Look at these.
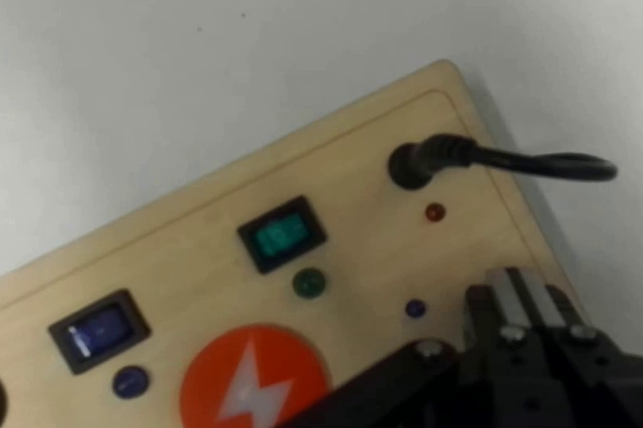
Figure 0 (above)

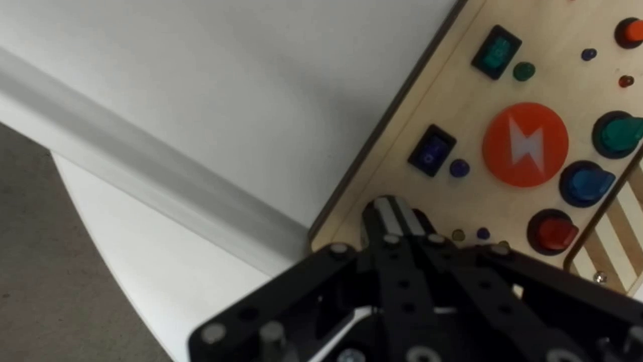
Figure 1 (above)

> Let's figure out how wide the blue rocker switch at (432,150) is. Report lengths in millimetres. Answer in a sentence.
The width across the blue rocker switch at (432,150) works out to 15 mm.
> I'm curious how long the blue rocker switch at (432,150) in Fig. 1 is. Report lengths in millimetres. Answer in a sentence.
The real-world length of the blue rocker switch at (432,150) in Fig. 1 comes to approximately 21 mm.
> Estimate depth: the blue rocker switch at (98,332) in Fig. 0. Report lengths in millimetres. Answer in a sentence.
The depth of the blue rocker switch at (98,332) in Fig. 0 is 152 mm.
